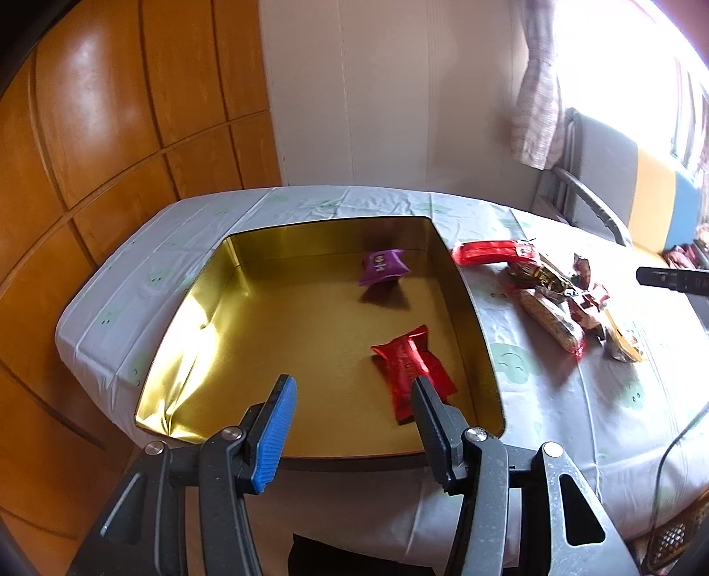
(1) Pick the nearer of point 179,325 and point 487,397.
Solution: point 487,397
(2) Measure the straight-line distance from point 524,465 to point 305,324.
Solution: 0.242 metres
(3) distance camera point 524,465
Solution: 0.062 metres
